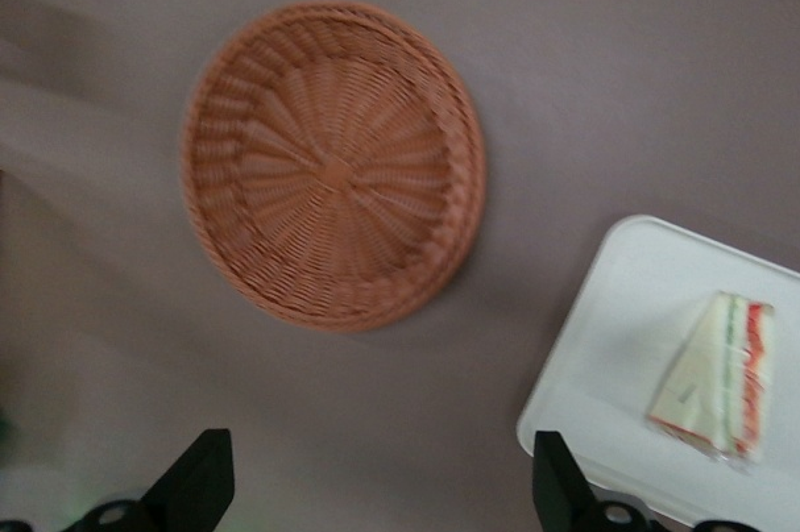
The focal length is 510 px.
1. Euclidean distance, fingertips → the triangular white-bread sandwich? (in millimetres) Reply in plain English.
Straight-line range from the fingertips to the triangular white-bread sandwich: 351 mm.
